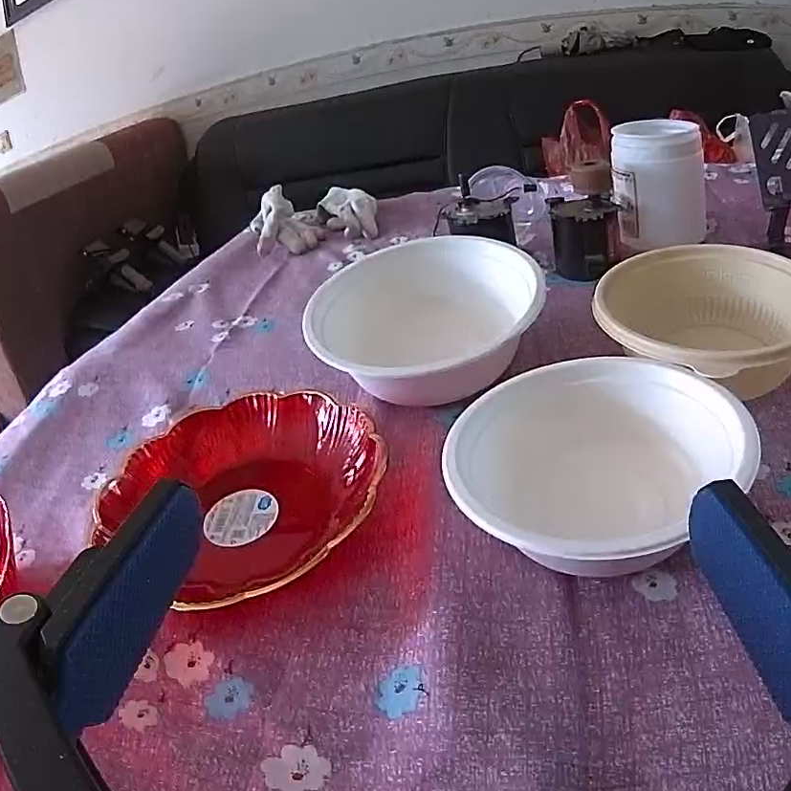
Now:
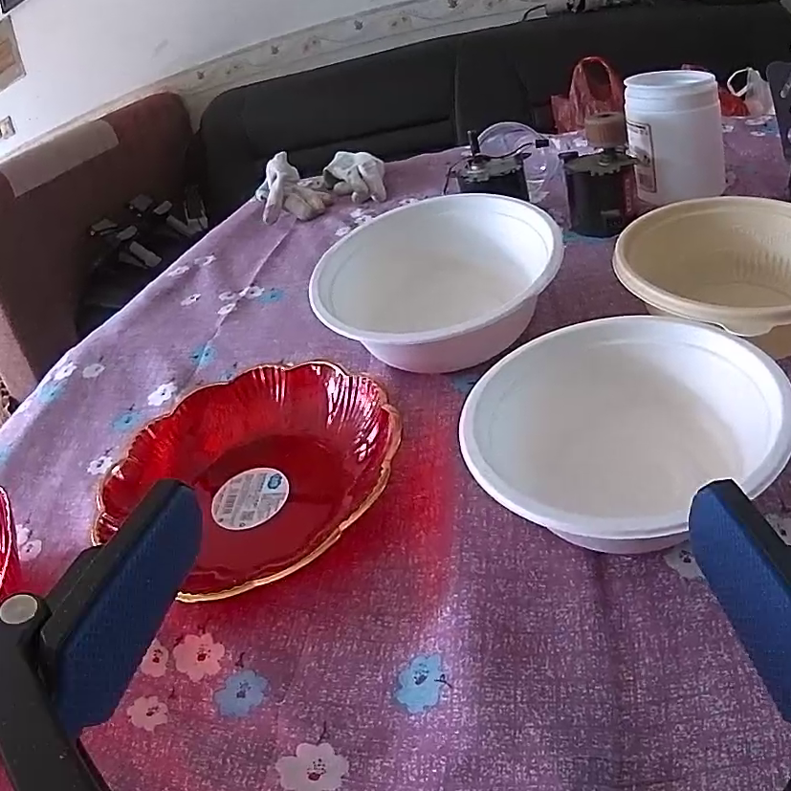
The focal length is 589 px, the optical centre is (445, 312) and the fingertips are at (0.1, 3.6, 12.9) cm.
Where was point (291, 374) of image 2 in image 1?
[282, 402]
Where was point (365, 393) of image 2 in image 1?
[354, 422]
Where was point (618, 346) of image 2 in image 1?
[594, 385]
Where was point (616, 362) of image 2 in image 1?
[591, 399]
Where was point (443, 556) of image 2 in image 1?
[423, 575]
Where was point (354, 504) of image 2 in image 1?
[340, 525]
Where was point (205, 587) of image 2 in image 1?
[197, 598]
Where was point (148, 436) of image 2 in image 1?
[143, 455]
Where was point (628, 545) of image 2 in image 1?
[599, 567]
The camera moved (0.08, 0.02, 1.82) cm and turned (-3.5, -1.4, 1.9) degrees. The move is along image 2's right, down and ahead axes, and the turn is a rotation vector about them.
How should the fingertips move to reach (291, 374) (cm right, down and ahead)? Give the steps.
Match in image 1: (282, 402)
Lens distortion: too large to triangulate
Estimated depth ≈ 32.9 cm
Right of the camera ≈ -8.9 cm
Down from the camera ≈ 3.6 cm
From the fingertips = (right, down, depth) - fingertips = (-8.9, 3.6, 32.9) - (0.1, 3.6, 12.9) = (-9.0, 0.0, 20.0) cm
Would the fingertips close on that exact spot? no
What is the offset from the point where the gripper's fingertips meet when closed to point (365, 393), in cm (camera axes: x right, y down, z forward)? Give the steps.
Match in image 1: (354, 422)
Lens distortion: small
With the camera's turn undone = (354, 422) rotated by (3.5, 1.4, -1.9) degrees = (373, 388)
Shift in x = 373 - 365 = 8 px, too small to triangulate
Estimated depth ≈ 29.4 cm
Right of the camera = (x - centre x) * depth / focal length = (365 - 445) * 29.4 / 589 = -4.0 cm
Down from the camera = (y - centre y) * depth / focal length = (393 - 312) * 29.4 / 589 = 4.0 cm
From the fingertips = (right, down, depth) - fingertips = (-4.0, 4.0, 29.4) - (0.1, 3.6, 12.9) = (-4.1, 0.4, 16.5) cm
Would the fingertips close on that exact spot? no
